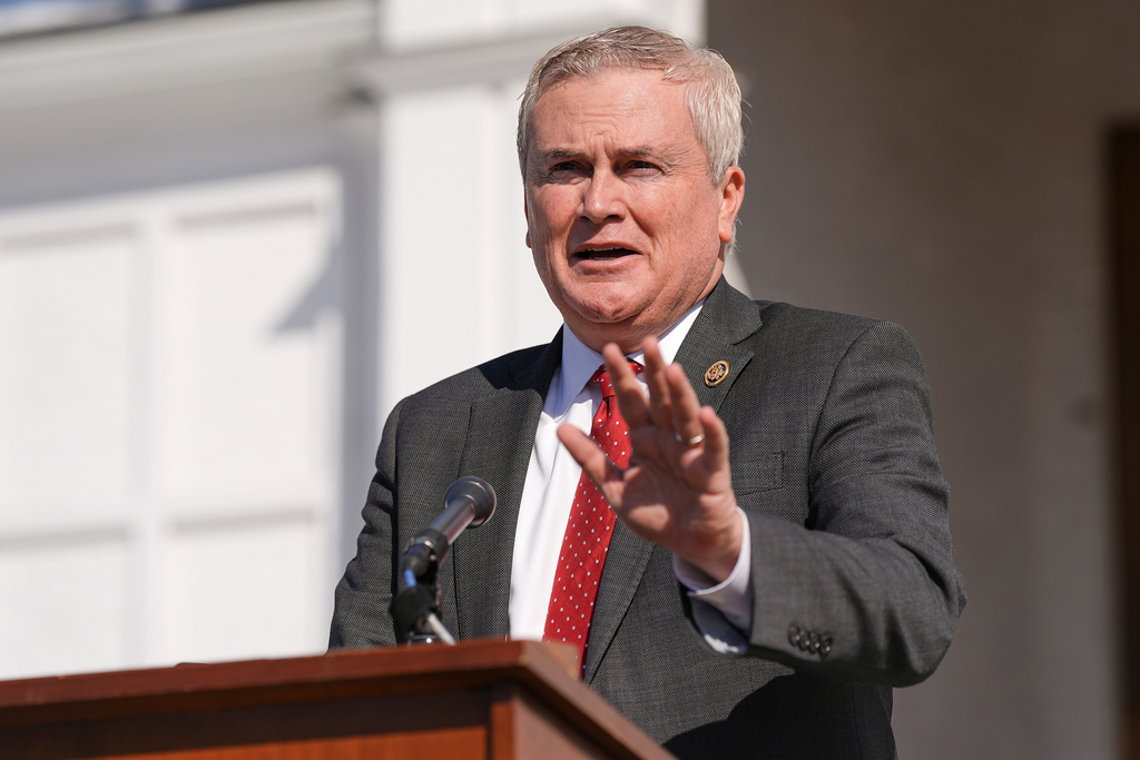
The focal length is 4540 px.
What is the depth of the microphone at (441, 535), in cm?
333.0
